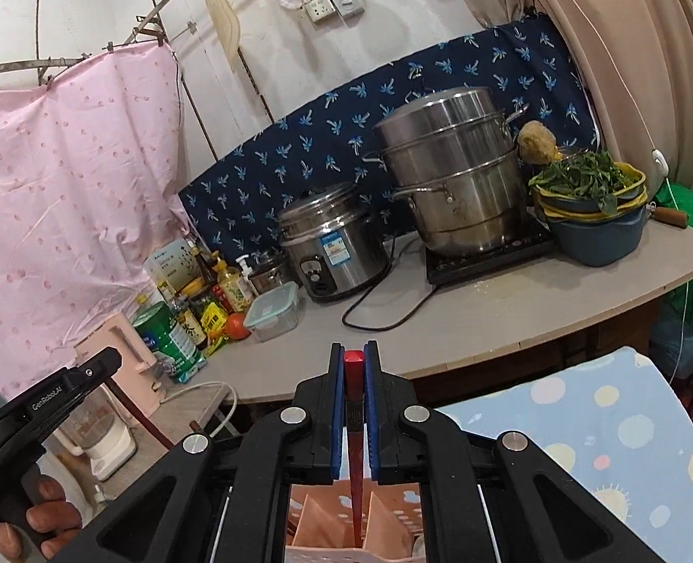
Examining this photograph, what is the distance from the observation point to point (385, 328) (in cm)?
59.3

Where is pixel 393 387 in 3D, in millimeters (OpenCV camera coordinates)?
(14, 31, 89)

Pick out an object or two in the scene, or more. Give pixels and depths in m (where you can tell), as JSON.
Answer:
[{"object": "spotted blue tablecloth", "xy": [603, 437], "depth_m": 0.230}, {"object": "pink basket", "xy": [325, 527], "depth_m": 0.227}, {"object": "bright red chopstick", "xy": [354, 448]}]

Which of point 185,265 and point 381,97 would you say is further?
point 185,265

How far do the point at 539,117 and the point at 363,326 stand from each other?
738 mm

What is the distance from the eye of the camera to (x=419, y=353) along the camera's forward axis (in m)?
0.49

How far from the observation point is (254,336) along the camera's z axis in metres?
0.85

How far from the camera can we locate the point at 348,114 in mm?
842

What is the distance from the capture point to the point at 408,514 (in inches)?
8.80

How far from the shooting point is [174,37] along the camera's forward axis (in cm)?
87.5

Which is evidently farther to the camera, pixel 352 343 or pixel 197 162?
pixel 197 162

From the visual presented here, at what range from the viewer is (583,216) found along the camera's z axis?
39.8 centimetres

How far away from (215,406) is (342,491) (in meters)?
0.43

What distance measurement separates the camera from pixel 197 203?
1.10 meters

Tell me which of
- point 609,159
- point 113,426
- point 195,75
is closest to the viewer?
point 609,159

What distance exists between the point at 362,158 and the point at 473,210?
1.536ft

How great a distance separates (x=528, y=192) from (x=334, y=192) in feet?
1.47

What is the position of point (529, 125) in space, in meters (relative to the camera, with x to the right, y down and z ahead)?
(0.419, -0.359, 0.573)
